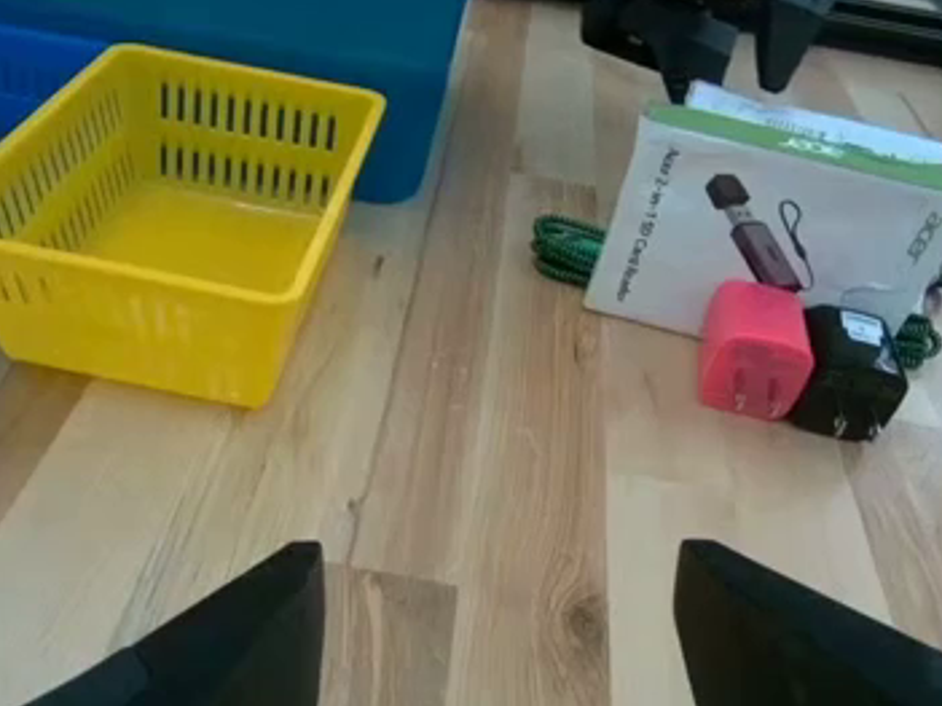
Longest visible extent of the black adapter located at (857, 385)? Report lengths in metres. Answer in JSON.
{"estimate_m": 0.05}
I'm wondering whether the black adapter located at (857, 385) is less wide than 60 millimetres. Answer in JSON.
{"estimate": true}
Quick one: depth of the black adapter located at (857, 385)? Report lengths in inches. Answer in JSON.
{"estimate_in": 12}
